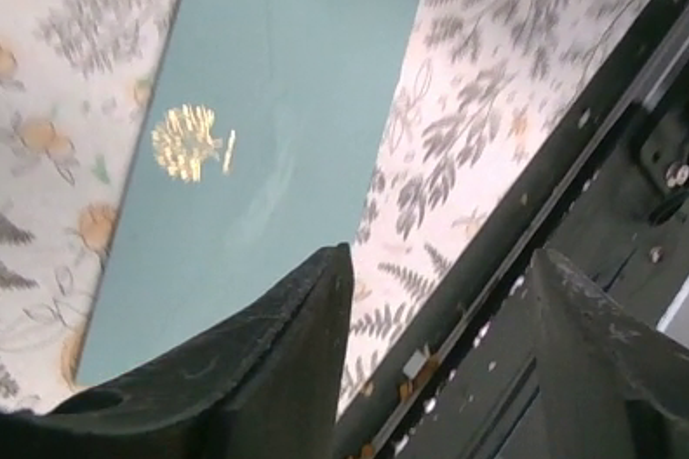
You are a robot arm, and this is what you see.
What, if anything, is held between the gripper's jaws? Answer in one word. Nothing
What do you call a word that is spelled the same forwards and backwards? It is called a palindrome.
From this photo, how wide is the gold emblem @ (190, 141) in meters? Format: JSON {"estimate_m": 0.025}
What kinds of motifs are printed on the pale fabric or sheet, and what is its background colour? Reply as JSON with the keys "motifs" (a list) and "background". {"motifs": ["leaves", "flowers"], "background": "white"}
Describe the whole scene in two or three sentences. Two dark gripper jaws reach in from the bottom of the view, open and empty. Beyond them, a flat blue-green item with a gold marking lies on a pale surface printed with leaves and flowers. A dark, worn-looking frame or piece of equipment runs diagonally along the right side.
